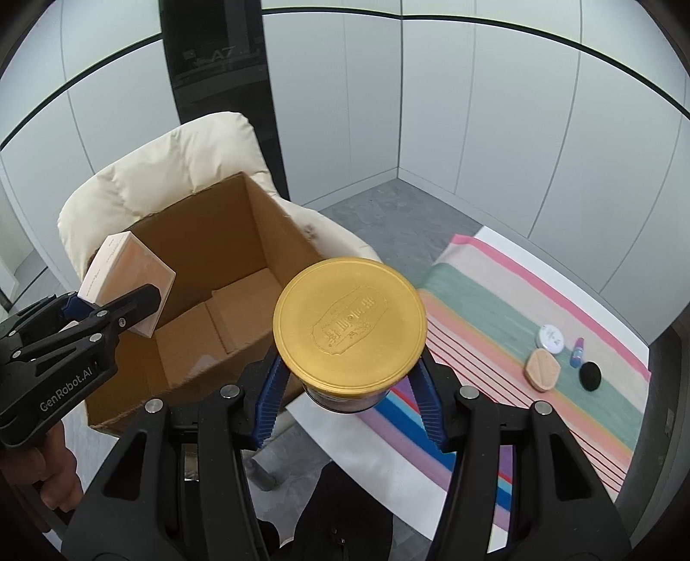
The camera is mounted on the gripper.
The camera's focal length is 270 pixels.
range to the can at column 349, row 322 (cm) ... 9
measured distance the box at column 130, row 283 to the chair at column 151, row 181 (cm) ... 46
the box at column 130, row 283 vs the chair at column 151, row 181 closest ... box
point-to-point distance the can at column 349, row 322–the carton at column 207, row 276 (cm) ... 44
estimated 3D distance, the white disc at column 550, row 338 to the peach compact at column 541, row 369 (cm) ... 6
Euclidean the cloth at column 496, row 302–the surface at column 393, row 445 (cm) ... 29
farther one between the carton at column 207, row 276 and the peach compact at column 541, row 369 ... carton
